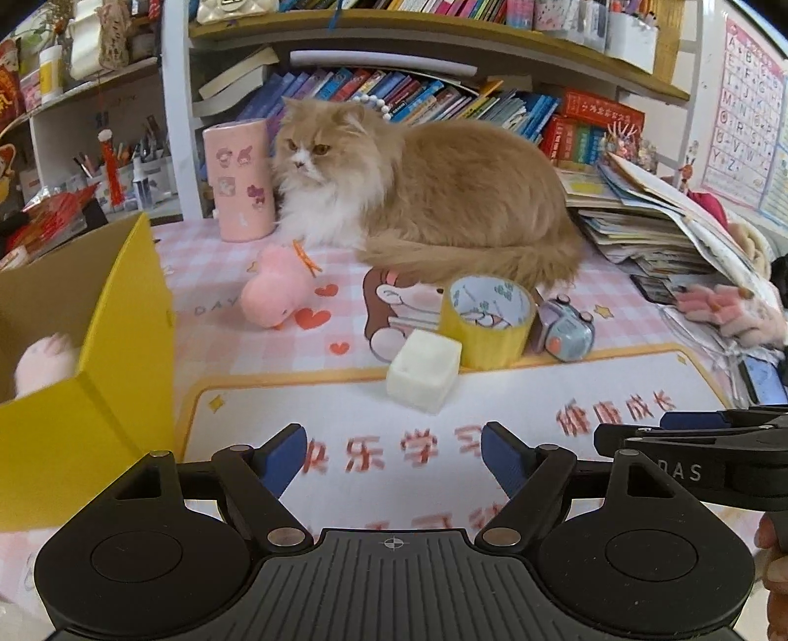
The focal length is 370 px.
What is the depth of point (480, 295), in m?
0.346
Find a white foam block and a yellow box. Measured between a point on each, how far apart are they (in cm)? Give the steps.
White foam block: pixel (422, 374), depth: about 25.1 cm
Yellow box: pixel (129, 337), depth: about 18.1 cm
Difference across the image: about 18.2 cm
Depth difference = 25.1 - 18.1 = 7.0 cm
Total distance = sqrt(difference across the image^2 + depth difference^2) = sqrt(18.2^2 + 7.0^2) = 19.5 cm
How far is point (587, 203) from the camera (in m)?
0.445
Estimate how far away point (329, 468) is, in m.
0.221
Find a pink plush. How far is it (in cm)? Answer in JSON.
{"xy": [280, 288], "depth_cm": 30.4}
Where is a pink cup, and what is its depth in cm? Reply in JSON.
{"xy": [236, 148], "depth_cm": 37.9}
